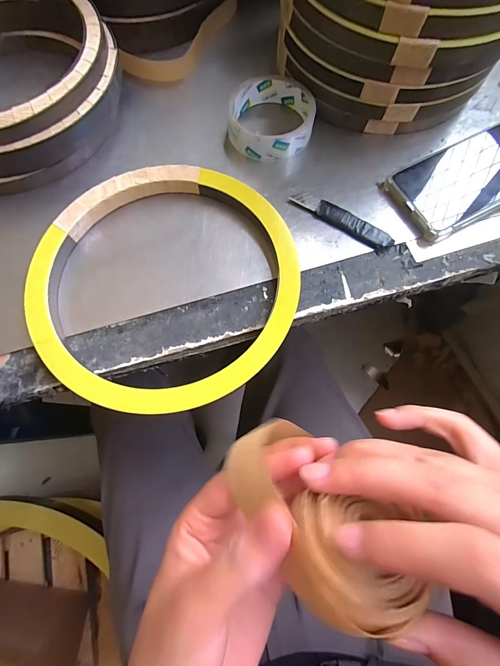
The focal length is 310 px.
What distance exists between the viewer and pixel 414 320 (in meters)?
1.038

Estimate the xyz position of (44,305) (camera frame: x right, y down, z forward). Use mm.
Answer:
(-168, -22, 253)

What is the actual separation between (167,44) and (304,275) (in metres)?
0.343

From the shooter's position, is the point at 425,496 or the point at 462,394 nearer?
the point at 425,496

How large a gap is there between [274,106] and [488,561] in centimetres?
40.7

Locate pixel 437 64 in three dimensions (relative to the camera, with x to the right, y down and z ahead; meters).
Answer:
(0.156, -0.223, 0.257)

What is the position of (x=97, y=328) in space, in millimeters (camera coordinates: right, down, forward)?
(-131, -4, 265)

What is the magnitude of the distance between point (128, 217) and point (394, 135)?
28.9cm

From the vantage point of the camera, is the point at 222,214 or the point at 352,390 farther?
the point at 352,390

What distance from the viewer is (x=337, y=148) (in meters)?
0.327

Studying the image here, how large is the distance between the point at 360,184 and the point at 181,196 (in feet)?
0.581

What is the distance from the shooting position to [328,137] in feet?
1.087

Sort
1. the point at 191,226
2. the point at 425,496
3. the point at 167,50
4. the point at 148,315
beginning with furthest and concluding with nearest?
the point at 167,50 → the point at 191,226 → the point at 148,315 → the point at 425,496

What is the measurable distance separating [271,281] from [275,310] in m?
0.038

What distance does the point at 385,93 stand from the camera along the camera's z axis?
28.4 centimetres

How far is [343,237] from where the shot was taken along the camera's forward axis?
11.40 inches

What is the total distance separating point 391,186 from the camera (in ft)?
0.970

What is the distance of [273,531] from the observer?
0.124m

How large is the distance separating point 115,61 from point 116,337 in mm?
278

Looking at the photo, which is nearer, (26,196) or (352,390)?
(26,196)

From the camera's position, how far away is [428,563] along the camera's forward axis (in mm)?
100

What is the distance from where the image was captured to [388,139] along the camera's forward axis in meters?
0.329

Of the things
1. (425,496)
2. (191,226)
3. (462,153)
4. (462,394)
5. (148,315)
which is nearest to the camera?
(425,496)
